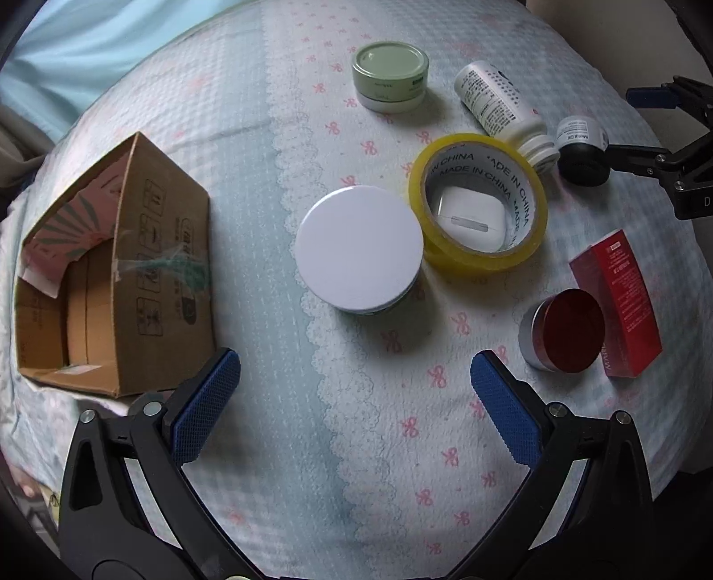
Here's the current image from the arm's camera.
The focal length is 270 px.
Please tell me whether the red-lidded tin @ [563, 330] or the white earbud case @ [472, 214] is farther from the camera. white earbud case
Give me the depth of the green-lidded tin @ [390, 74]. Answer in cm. 18
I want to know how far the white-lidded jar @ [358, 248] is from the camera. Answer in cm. 14
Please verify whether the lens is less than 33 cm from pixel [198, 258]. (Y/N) Y.
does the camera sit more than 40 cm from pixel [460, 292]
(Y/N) N.
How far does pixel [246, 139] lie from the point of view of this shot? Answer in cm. 23
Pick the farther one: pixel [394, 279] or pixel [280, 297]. pixel [280, 297]
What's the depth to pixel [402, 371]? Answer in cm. 17
